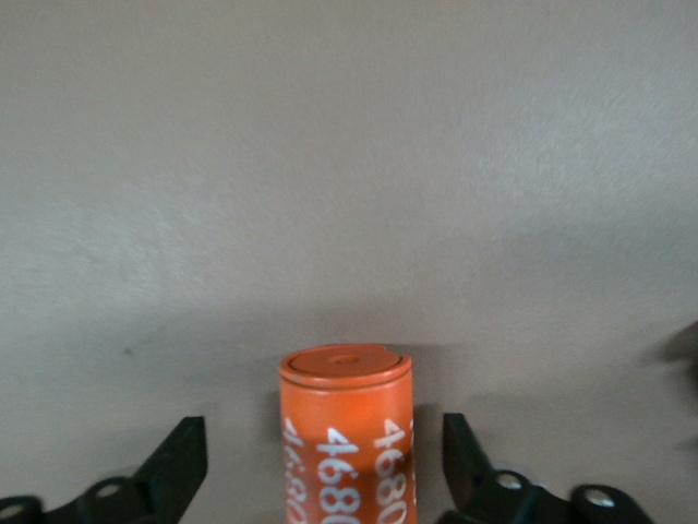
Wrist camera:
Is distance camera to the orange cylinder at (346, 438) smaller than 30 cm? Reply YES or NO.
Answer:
YES
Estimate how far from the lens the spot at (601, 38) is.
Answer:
15.2 cm
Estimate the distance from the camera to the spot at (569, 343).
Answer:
15.7 cm
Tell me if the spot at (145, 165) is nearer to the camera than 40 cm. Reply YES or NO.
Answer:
YES
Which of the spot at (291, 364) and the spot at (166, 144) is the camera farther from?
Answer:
The spot at (166, 144)
